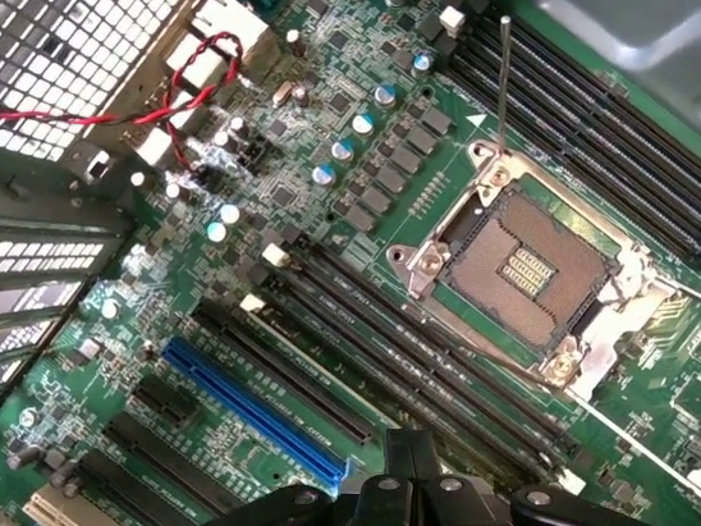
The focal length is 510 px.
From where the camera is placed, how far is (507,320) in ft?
0.688

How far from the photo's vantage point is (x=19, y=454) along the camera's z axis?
21.3 cm

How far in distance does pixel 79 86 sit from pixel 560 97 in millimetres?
180

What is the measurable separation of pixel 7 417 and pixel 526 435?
223 millimetres

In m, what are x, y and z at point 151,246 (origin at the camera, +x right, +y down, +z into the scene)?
(-0.085, -0.007, 0.218)

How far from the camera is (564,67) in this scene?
0.204m

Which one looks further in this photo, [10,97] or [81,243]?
[81,243]

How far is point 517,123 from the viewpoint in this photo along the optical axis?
0.672ft

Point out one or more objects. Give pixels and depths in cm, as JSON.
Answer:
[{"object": "CPU socket", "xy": [525, 271], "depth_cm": 21.1}]

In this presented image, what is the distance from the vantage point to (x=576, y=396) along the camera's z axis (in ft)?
0.643

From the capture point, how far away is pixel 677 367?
20.9 centimetres

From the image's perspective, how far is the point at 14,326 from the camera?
0.189 meters

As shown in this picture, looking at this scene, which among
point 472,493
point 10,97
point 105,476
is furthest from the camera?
point 105,476

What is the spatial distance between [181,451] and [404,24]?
20.6cm

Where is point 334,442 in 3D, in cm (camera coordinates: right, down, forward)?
(-0.7, 7.7, 21.7)

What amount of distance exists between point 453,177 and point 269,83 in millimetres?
88

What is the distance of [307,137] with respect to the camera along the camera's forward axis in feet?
0.703

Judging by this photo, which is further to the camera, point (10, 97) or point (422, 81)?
point (422, 81)
